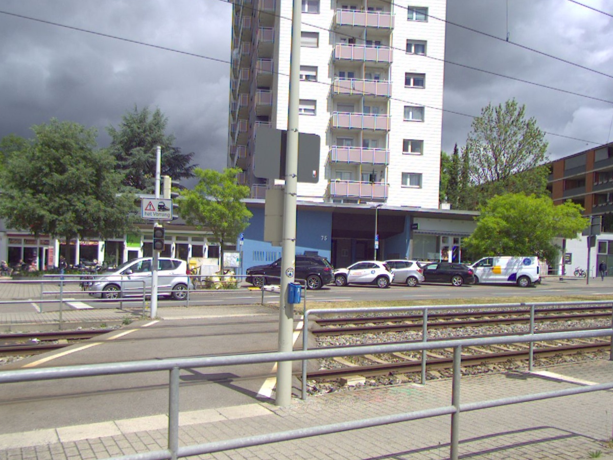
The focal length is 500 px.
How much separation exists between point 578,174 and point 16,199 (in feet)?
244

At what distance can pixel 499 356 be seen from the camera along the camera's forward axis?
8.79 m

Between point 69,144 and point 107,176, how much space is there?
2841mm

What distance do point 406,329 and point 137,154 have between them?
50938 millimetres

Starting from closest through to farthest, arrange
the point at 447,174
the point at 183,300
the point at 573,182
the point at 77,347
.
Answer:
the point at 77,347, the point at 183,300, the point at 447,174, the point at 573,182

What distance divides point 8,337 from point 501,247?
1343 inches

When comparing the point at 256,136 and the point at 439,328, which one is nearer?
the point at 256,136

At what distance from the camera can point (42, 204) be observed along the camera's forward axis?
26145mm

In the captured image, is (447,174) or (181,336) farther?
(447,174)

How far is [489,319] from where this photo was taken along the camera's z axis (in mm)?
14345

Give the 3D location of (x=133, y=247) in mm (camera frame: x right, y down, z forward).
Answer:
(-15660, 1492, 44108)

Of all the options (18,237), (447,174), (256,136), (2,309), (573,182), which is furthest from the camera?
(573,182)

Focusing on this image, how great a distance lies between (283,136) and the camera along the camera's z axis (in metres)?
5.11

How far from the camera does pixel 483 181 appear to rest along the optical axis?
5955 centimetres

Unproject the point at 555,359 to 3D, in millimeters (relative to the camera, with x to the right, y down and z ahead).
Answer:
(3669, 1867, 7890)

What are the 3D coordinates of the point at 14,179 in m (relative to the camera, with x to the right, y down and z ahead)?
(-16.69, -2.83, 27.19)

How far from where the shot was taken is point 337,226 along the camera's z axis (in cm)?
4063

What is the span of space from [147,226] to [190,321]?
92.4 ft

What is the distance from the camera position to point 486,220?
35.0 meters

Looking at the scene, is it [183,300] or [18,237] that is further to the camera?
[18,237]

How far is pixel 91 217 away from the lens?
93.6ft

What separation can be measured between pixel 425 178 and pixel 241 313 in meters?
35.1

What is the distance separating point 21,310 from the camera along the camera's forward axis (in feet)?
38.7
